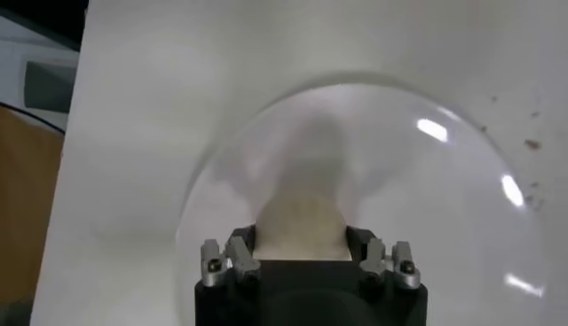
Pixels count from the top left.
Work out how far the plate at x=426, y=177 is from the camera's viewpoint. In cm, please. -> It's 27.3 cm away.
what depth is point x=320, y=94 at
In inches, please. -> Roughly 10.2 in.
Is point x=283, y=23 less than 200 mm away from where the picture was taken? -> no
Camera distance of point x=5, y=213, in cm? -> About 99.3 cm.
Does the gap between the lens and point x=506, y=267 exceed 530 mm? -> no
